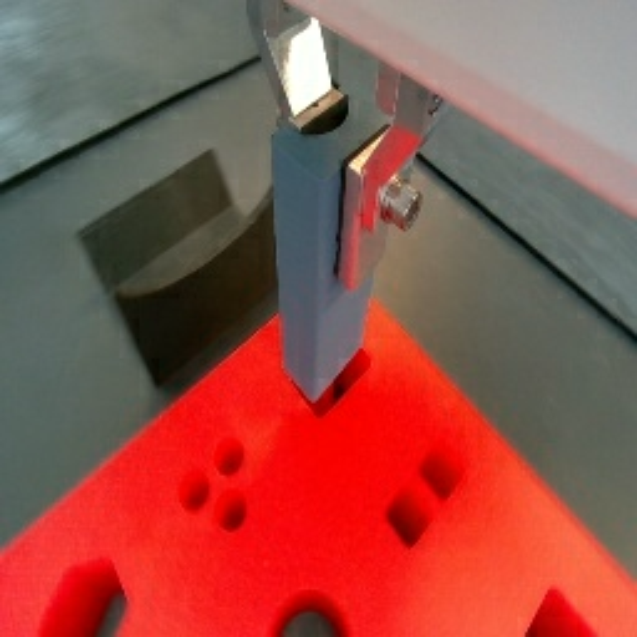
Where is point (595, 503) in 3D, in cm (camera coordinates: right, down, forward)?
(17.3, 8.3, 23.5)

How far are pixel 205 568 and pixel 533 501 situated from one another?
0.510 ft

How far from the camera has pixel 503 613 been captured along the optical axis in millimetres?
164

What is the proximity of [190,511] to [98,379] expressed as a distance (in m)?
0.129

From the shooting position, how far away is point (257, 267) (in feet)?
0.924

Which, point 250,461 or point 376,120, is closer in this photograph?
point 376,120

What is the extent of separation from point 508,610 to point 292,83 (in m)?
0.179

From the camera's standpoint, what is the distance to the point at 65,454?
0.244 metres

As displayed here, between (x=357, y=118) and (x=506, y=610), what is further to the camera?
(x=506, y=610)

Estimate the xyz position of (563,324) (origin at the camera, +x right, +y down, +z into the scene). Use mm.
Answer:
(193, 2, 295)

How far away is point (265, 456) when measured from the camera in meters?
0.194

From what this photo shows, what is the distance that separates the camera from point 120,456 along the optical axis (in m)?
0.193

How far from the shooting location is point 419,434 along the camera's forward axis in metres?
0.201

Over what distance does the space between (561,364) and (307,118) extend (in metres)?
0.248

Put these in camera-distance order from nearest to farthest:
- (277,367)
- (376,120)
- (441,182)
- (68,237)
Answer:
(376,120)
(277,367)
(68,237)
(441,182)

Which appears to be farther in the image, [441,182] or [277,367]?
[441,182]

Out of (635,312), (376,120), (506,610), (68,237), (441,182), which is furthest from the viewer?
(441,182)

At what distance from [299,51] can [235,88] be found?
35.3cm

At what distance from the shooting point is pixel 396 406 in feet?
0.682

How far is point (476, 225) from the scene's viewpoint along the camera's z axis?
13.48 inches

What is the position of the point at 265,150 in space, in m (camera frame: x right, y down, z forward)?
(-0.046, -0.127, 0.386)

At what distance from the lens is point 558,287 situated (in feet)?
1.021

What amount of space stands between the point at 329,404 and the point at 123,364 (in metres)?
0.151
